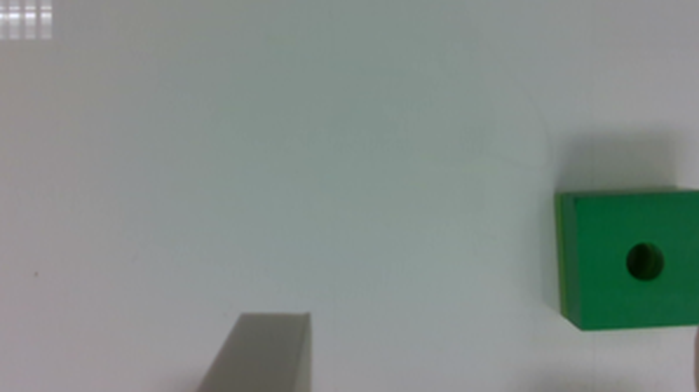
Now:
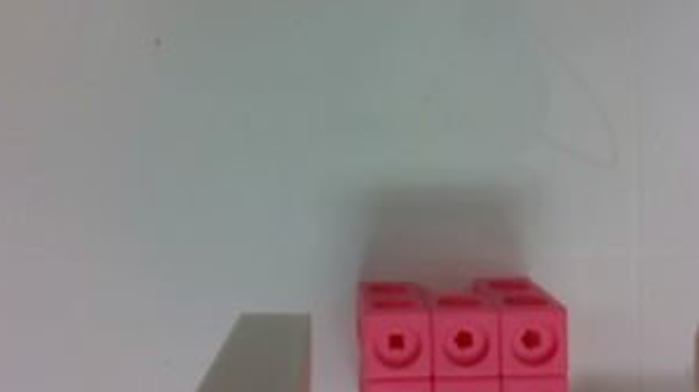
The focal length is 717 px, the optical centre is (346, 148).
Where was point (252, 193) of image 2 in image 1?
[99, 381]
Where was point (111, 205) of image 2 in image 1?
[1, 388]
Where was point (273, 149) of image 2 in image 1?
[115, 350]
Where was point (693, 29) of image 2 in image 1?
[408, 270]
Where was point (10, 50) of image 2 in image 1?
out of view
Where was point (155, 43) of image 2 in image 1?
[35, 276]
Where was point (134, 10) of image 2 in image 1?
[21, 253]
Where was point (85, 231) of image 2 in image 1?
out of view
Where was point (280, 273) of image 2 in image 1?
out of view
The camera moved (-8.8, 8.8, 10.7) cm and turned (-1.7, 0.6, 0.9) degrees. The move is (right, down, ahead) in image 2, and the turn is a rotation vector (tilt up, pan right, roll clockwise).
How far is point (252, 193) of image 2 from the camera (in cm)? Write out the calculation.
In image 1: (99, 381)
Lens distortion: small
Without the rotation = (99, 381) rotated by (1.7, -0.6, -0.9) degrees = (96, 362)
Disparity in y = 362 − 193 = 169 px
Pixels from centre = 362 − 148 = 214 px
Depth = (focal length × move down − pixels from centre × move ahead) / disparity = (717 × 8.8 − 214 × 10.7) / 169 = (6309.6 − 2289.8) / 169 = 4019.8 / 169 = 23.8 cm
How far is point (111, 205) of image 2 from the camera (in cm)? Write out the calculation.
In image 1: (1, 388)
Lens distortion: small
Without the rotation = (1, 388) rotated by (1.7, -0.6, -0.9) degrees = (-1, 371)
Disparity in y = 371 − 205 = 166 px
Pixels from centre = 371 − 148 = 223 px
Depth = (focal length × move down − pixels from centre × move ahead) / disparity = (717 × 8.8 − 223 × 10.7) / 166 = (6309.6 − 2386.1) / 166 = 3923.5 / 166 = 23.6 cm
